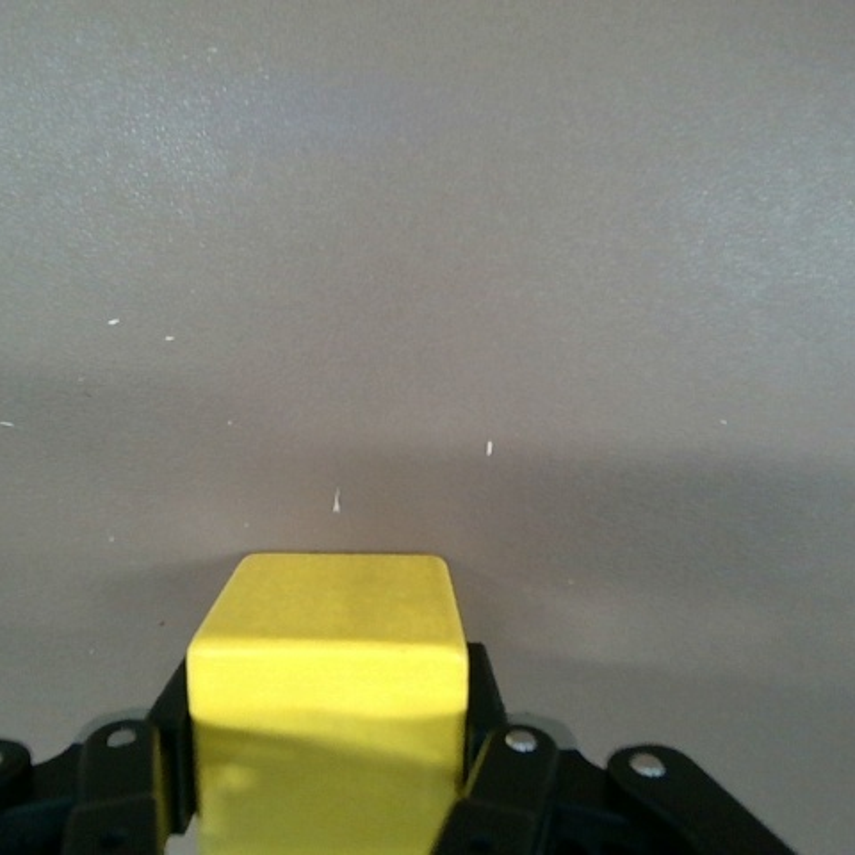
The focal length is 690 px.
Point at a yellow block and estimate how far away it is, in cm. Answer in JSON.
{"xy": [326, 659], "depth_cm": 11.6}
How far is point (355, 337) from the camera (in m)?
0.15
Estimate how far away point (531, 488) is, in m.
0.16
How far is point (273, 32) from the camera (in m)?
0.14
